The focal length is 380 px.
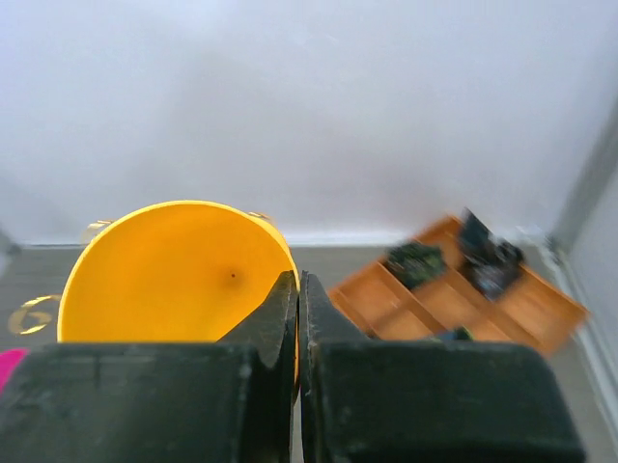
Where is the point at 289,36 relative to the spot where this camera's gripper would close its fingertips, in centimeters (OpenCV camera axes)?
(-1.7, -27.9, 34.2)

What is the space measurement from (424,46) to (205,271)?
453 mm

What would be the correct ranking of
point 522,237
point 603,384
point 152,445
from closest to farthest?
1. point 152,445
2. point 603,384
3. point 522,237

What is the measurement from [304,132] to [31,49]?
1.354ft

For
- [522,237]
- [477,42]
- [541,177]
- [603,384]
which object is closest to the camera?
[477,42]

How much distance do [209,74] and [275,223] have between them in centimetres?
30.5

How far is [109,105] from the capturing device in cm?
59.6

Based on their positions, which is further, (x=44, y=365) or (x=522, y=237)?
(x=522, y=237)

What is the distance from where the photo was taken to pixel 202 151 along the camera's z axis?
0.643 meters

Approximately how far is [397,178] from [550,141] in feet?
0.751

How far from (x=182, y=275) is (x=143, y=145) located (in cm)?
56.2

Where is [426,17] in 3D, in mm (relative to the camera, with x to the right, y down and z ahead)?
(149, -265, 457)

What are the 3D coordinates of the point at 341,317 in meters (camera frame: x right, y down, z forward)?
(0.010, 0.021, 0.097)

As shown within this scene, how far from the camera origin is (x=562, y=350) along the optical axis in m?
0.540

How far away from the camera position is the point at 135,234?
13.4 centimetres

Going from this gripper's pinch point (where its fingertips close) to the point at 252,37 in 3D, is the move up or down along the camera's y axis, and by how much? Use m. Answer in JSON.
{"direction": "up", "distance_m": 0.281}

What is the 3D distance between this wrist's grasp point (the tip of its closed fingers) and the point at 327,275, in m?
0.551

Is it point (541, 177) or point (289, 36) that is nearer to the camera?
point (289, 36)

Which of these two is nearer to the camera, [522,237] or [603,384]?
[603,384]

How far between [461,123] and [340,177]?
0.673 feet

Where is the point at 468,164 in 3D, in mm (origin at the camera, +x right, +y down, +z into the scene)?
(263, -114, 603)

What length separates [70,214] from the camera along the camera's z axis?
31.62 inches

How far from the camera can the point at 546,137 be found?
1.817 feet

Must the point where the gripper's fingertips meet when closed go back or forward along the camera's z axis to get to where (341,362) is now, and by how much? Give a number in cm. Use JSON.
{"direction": "back", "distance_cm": 11.6}

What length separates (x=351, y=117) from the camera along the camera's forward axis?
1.861ft

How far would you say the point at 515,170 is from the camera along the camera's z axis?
23.66 inches

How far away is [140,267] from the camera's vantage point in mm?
144
